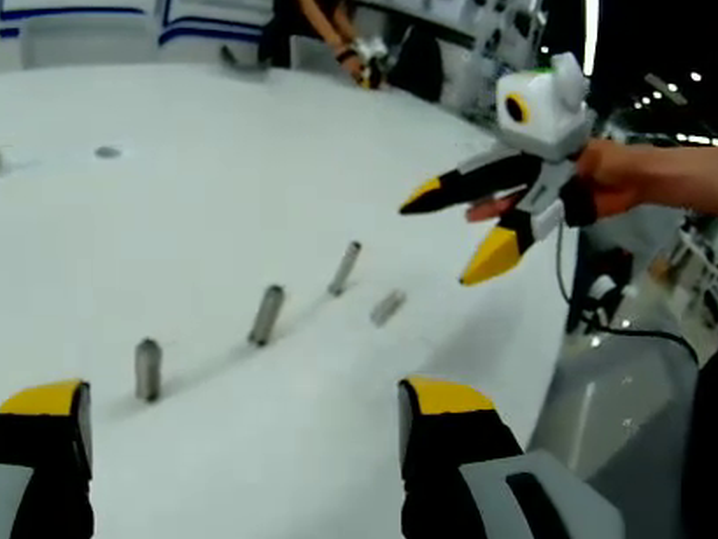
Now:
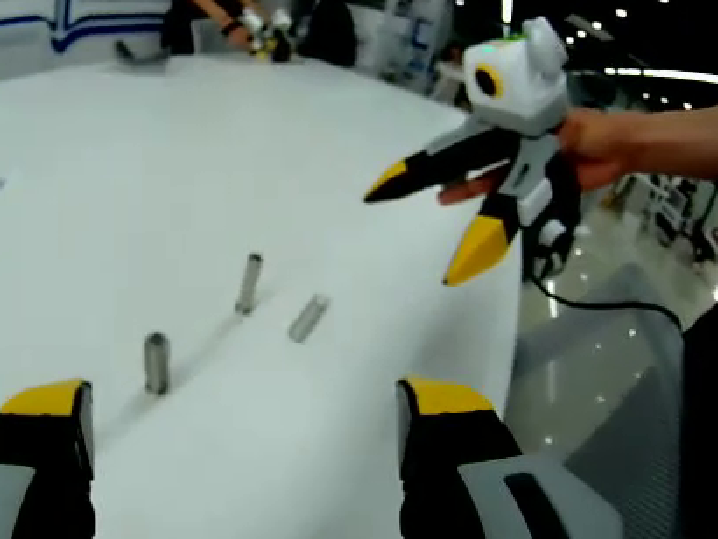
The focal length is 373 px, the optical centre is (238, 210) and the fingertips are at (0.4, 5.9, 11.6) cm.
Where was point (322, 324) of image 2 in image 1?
[396, 313]
